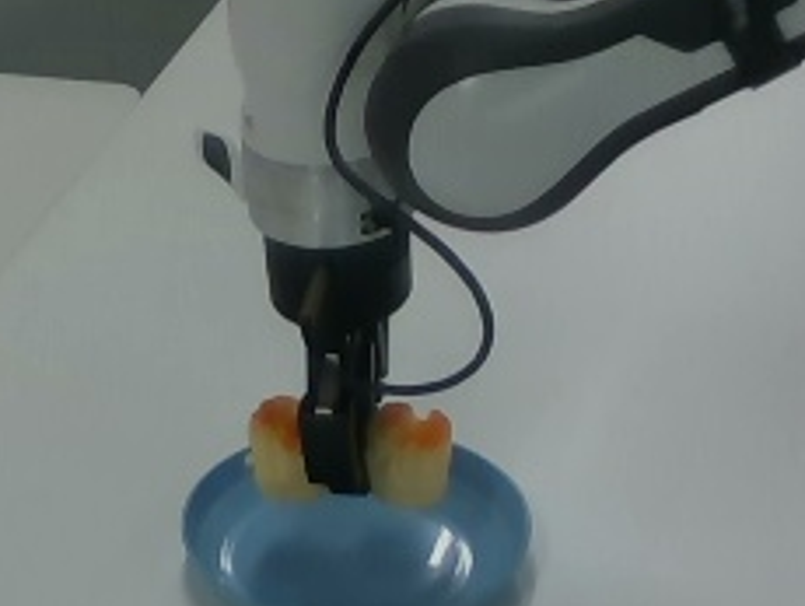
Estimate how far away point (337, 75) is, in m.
0.98
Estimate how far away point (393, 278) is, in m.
1.07
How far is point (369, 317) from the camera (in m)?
1.08
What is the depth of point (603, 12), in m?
0.87
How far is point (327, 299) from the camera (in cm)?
107.2
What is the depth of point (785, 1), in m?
0.85
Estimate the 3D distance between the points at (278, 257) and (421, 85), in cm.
19.4
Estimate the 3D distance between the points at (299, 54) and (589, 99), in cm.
15.4
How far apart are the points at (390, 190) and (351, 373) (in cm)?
10.7
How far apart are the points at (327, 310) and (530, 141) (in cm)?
20.5
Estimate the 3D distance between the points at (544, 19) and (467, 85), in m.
0.04
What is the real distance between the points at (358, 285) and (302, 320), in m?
0.04
